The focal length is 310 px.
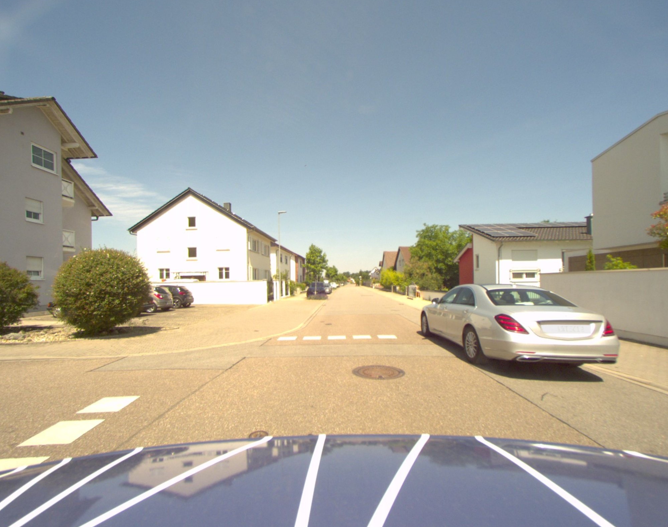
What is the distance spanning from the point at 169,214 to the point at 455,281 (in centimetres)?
3726

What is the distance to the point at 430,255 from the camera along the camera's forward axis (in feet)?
150

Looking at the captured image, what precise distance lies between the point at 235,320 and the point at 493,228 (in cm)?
2188

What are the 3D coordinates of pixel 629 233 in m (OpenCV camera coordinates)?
(11.52, -1.11, 12.45)

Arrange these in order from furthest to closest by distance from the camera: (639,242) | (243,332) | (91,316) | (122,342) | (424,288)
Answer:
(424,288) → (639,242) → (243,332) → (122,342) → (91,316)

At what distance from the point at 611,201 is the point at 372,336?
39.4ft

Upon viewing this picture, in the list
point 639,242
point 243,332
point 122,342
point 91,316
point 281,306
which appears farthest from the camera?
point 281,306

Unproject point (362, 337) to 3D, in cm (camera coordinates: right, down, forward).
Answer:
(86, 233, 938)

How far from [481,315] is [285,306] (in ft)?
54.0

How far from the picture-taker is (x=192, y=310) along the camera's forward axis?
1791cm

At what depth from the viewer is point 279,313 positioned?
1656cm

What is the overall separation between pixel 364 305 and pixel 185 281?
1455cm

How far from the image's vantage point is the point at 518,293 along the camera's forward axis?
71.4 ft

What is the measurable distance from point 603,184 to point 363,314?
1196 centimetres

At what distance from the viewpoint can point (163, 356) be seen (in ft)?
23.5

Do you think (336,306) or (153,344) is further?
(336,306)

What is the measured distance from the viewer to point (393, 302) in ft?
86.7

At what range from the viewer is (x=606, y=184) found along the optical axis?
13520 mm

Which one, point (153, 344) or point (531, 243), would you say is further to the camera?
point (531, 243)

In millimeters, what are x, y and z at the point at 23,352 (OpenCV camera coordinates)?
(-7904, 2276, 7347)

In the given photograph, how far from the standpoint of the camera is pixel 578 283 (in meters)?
9.40

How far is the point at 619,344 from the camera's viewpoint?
3.88 m

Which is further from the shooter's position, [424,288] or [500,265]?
[424,288]
